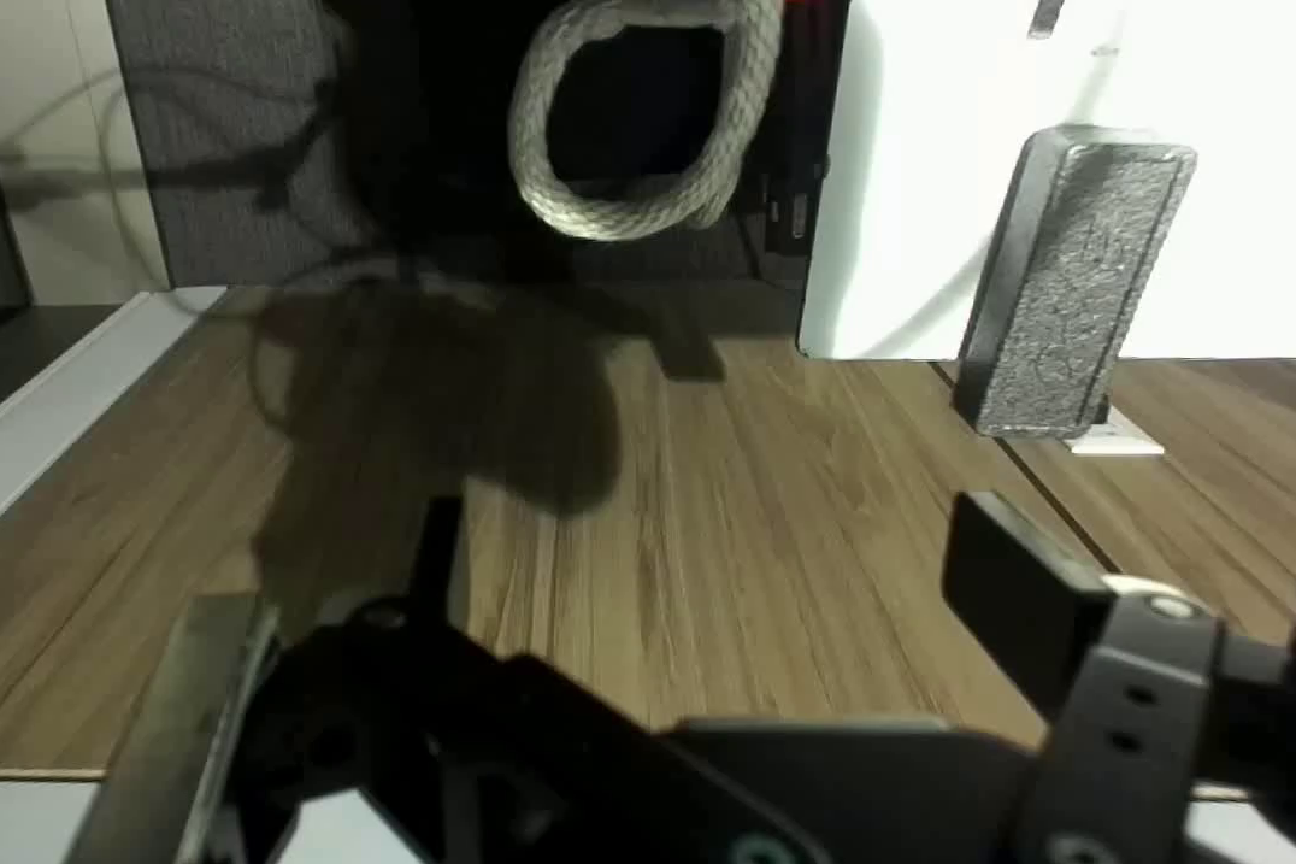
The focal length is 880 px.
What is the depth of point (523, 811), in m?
0.10
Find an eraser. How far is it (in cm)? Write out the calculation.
Location: (1078, 277)
Opposite edges: (1008, 438), (1118, 129)
Span in pixels = √((1118 - 1008)² + (438 - 129)²) = 328 px
True span ≈ 13.4 cm
Depth = focal length × true span / span in pixels = 880 × 13.4 / 328 = 36.0 cm
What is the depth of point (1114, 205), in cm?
35.2
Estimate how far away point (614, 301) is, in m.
1.23
